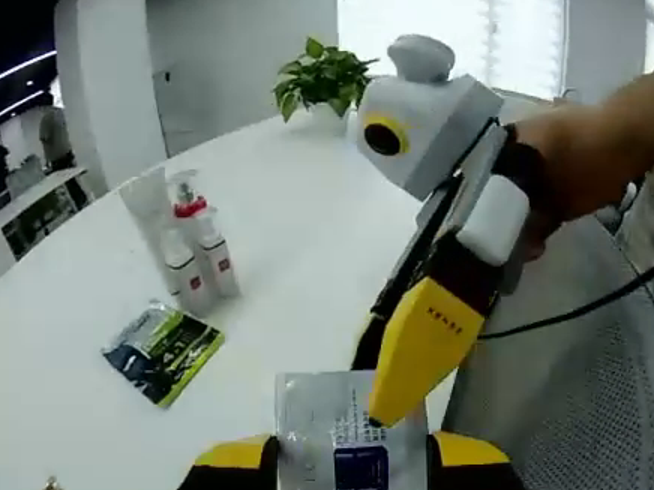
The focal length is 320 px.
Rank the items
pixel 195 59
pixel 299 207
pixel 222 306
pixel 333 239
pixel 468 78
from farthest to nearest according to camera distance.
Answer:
1. pixel 195 59
2. pixel 299 207
3. pixel 333 239
4. pixel 222 306
5. pixel 468 78

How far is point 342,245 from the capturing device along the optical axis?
486 millimetres

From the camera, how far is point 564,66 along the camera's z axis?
4.903ft

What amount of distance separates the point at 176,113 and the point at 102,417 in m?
3.559

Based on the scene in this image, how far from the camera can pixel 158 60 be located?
276.3 centimetres

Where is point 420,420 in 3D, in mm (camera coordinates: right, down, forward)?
(37, 69, 108)

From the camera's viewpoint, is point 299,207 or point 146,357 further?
point 299,207

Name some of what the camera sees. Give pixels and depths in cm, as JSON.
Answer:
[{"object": "upright bottles", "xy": [201, 250], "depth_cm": 35.6}, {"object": "white sachet", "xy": [345, 450], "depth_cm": 10.1}, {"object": "tabletop", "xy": [303, 258], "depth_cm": 46.3}]

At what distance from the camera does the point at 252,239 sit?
52.6 cm

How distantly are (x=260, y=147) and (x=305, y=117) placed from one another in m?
0.525

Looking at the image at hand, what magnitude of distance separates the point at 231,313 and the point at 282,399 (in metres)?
0.281

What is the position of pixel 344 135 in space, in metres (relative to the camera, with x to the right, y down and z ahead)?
(0.058, -0.401, 1.108)

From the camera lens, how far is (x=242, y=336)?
1.129 ft

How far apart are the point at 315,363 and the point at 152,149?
9.366 ft

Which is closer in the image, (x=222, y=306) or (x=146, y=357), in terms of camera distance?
(x=146, y=357)

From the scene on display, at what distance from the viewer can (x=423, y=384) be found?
98 millimetres

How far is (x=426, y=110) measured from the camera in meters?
0.140

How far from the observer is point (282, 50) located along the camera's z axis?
2338mm
